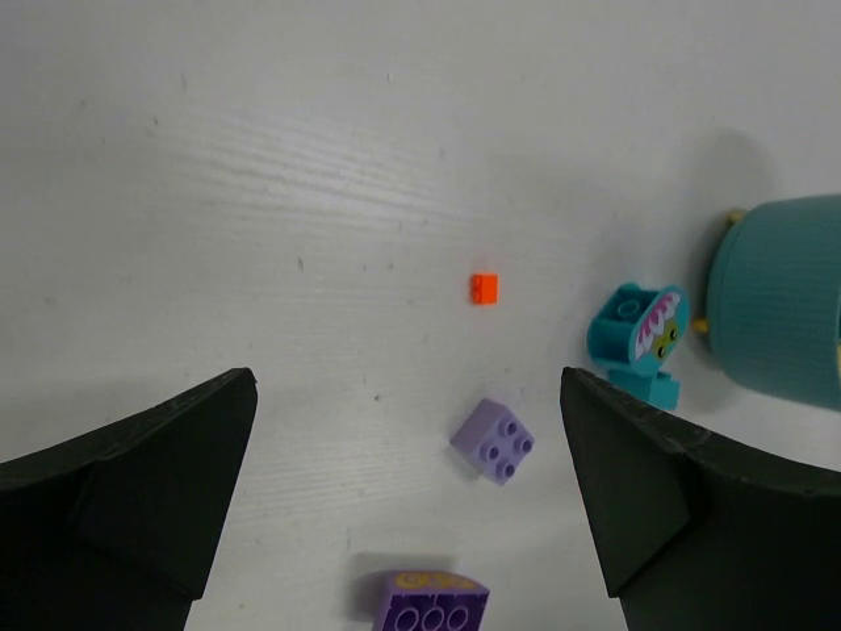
> If I pad the canvas so the round teal bowl at pixel (775, 275) ends up centred, which side needs no padding, left or right?
a: right
b: left
b
> To move the round teal bowl at pixel (775, 275) farther from the middle of the picture, which way would it have to go, left or right?
a: right
b: left
a
